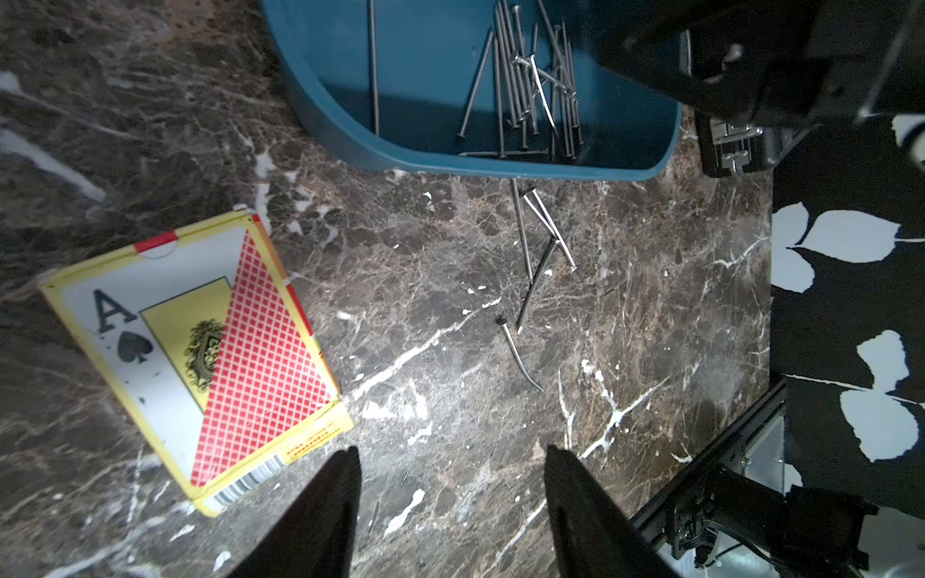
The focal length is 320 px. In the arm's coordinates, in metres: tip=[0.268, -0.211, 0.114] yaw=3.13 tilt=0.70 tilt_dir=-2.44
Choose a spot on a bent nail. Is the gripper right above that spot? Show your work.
Bent nail: at (517, 357)
Going straight down, the gripper lands at: (357, 373)
Gap right in the image ≈ 0.114 m
Gap up in the image ≈ -0.006 m (measured in the arm's xy plane; from this camera angle, the point appears above the landing spot)
Image right, in the arm's axes = (cos(yaw), sin(yaw)) = (cos(3.13), sin(3.13)) = (-1.000, 0.012)
Image up, in the arm's axes = (-sin(yaw), cos(yaw)) = (-0.012, -1.000)
Move = gap right × image right + gap up × image up = 0.114 × (-1.000, 0.012) + (-0.006) × (-0.012, -1.000) = (-0.114, 0.007) m
Target = tip + move = (0.268, -0.211) + (-0.114, 0.007) = (0.154, -0.204) m
Distance to move = √((-0.114)² + 0.007²) = 0.114 m
Lined up (within 0.02 m)? 0.114 ≥ 0.02, so no
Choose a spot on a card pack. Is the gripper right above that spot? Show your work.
Card pack: at (200, 360)
Going straight down, the gripper lands at: (357, 373)
Gap right in the image ≈ -0.066 m
Gap up in the image ≈ 0.020 m
Image right, in the arm's axes = (cos(yaw), sin(yaw)) = (cos(3.13), sin(3.13)) = (-1.000, 0.012)
Image up, in the arm's axes = (-sin(yaw), cos(yaw)) = (-0.012, -1.000)
Move = gap right × image right + gap up × image up = -0.066 × (-1.000, 0.012) + 0.020 × (-0.012, -1.000) = (0.066, -0.021) m
Target = tip + move = (0.268, -0.211) + (0.066, -0.021) = (0.334, -0.232) m
Distance to move = √(0.066² + (-0.021)²) = 0.069 m
Lined up (within 0.02 m)? 0.069 ≥ 0.02, so no
